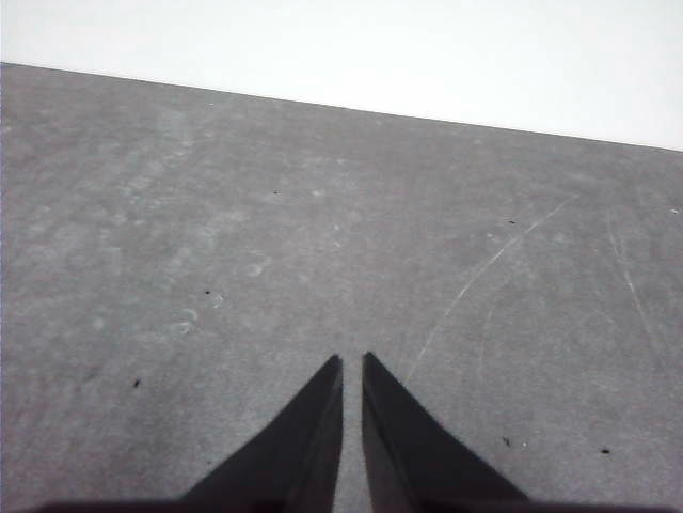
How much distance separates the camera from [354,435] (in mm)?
248

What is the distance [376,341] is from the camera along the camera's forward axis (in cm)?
30.7

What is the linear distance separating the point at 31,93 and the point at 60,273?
397mm

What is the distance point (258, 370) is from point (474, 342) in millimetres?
141

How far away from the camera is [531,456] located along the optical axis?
0.25 m

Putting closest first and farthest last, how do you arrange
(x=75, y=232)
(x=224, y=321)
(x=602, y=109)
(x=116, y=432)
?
1. (x=116, y=432)
2. (x=224, y=321)
3. (x=75, y=232)
4. (x=602, y=109)

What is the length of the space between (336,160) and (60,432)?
1.256ft

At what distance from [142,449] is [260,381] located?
67 mm

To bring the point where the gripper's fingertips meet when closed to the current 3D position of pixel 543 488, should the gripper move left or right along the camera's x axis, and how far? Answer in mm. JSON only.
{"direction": "right", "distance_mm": 94}

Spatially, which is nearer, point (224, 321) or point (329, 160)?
point (224, 321)

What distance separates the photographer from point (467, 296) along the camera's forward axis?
0.36 m

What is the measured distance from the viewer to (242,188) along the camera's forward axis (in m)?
0.46

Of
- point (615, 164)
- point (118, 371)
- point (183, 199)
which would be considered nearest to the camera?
point (118, 371)

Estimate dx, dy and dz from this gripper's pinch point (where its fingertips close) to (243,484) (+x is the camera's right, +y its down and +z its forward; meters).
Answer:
(-0.016, 0.003, -0.054)

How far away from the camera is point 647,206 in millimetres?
538

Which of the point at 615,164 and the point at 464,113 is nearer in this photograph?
the point at 615,164

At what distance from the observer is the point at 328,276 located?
14.10 inches

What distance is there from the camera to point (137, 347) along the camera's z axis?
0.912 ft

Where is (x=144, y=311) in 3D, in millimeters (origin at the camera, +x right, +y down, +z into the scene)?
(-129, 36, 303)

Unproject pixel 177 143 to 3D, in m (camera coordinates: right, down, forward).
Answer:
(-0.186, -0.120, 0.522)

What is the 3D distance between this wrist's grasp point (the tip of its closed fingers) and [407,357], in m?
0.18

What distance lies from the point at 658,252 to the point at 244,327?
0.39m

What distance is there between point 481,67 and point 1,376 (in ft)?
2.08

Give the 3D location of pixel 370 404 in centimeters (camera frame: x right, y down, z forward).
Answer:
(0.4, 3.1, 9.9)

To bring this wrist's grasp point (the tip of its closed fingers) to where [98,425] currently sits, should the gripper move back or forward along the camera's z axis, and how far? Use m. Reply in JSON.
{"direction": "forward", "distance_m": 0.111}

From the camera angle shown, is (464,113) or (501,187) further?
(464,113)

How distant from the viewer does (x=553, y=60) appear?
651 mm
